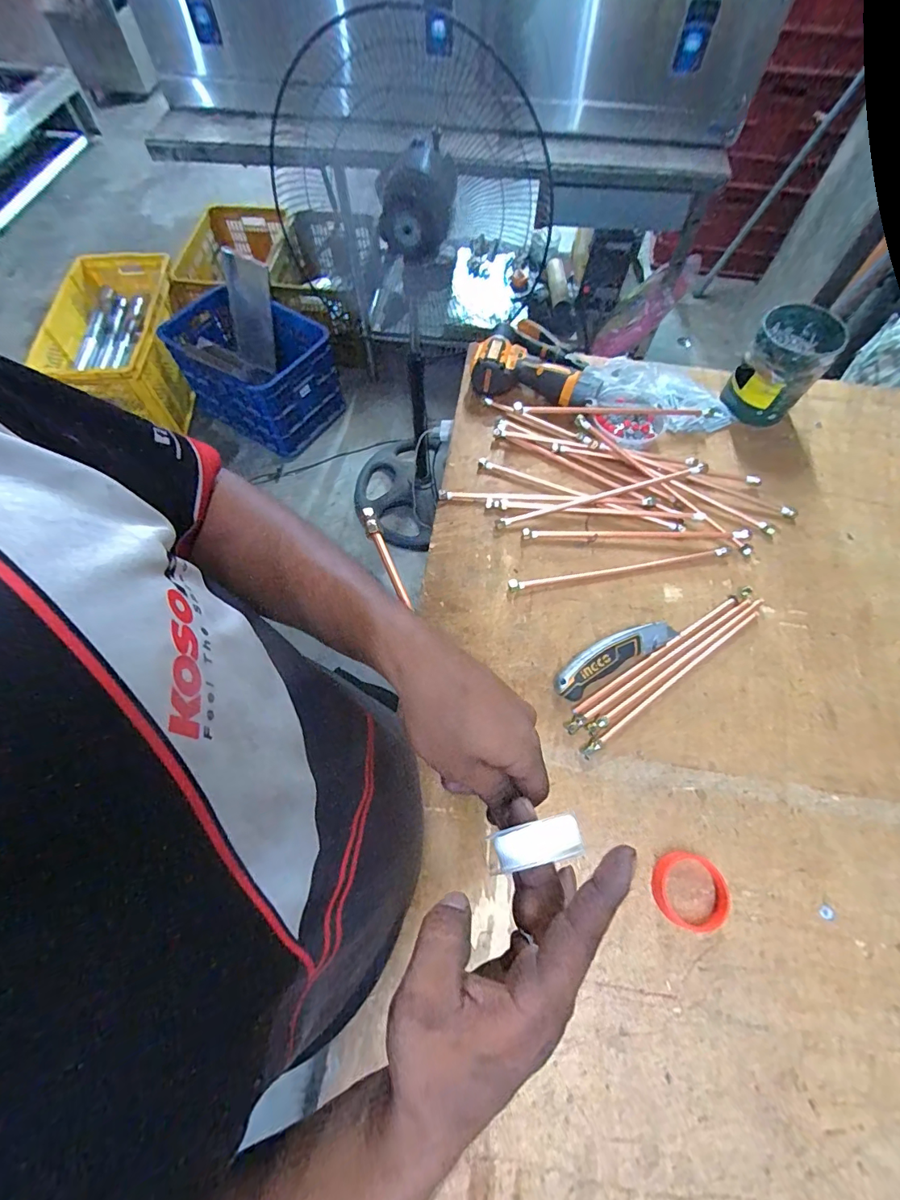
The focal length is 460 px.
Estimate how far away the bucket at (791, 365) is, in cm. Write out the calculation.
Opposite edges: (824, 309), (739, 421)
Real size parallel to the image plane: about 21.6 cm
Apparent size = sqrt((824 - 739)^2 + (421 - 309)^2) = 141 px
Depth = focal length * real size / apparent size = 460 * 21.6 / 141 = 70.5 cm
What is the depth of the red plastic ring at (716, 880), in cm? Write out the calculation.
Opposite edges: (691, 852), (691, 932)
Real size parallel to the image plane: about 8.1 cm
Apparent size = 932 - 852 = 80 px
Depth = focal length * real size / apparent size = 460 * 8.1 / 80 = 46.6 cm
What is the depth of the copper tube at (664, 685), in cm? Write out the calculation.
Opposite edges: (581, 750), (752, 606)
Real size parallel to the image plane: about 27.2 cm
Apparent size = sqrt((752 - 581)^2 + (750 - 606)^2) = 224 px
Depth = focal length * real size / apparent size = 460 * 27.2 / 224 = 55.9 cm
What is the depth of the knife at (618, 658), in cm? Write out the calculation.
Opposite edges: (557, 695), (666, 623)
Real size parallel to the image plane: about 16.1 cm
Apparent size = sqrt((666 - 557)^2 + (695 - 623)^2) = 131 px
Depth = focal length * real size / apparent size = 460 * 16.1 / 131 = 56.5 cm
